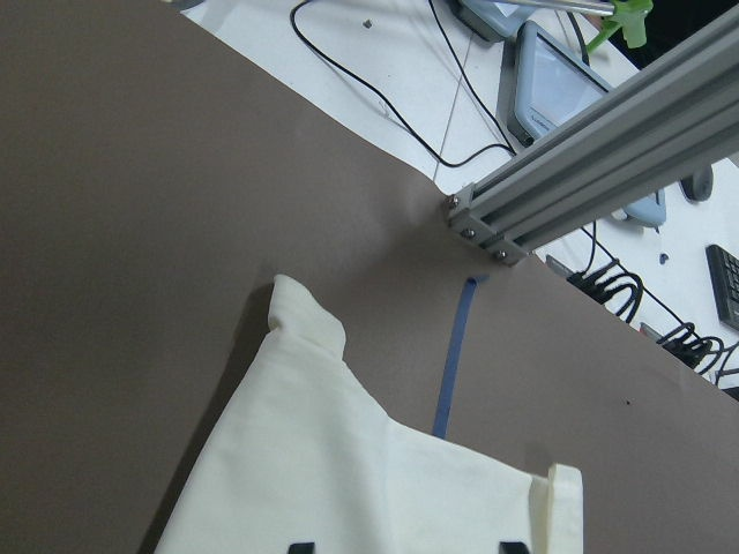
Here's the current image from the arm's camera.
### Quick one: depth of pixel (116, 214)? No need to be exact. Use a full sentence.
Pixel (116, 214) has a depth from the camera of 0.27 m.

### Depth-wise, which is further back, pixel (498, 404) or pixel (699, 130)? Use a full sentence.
In this photo, of pixel (498, 404) and pixel (699, 130), the more distant one is pixel (498, 404).

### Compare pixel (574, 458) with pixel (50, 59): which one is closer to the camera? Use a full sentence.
The nearer to the camera, of pixel (574, 458) and pixel (50, 59), is pixel (50, 59).

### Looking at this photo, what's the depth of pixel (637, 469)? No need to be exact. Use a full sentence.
The distance between the lens and pixel (637, 469) is 0.43 m.

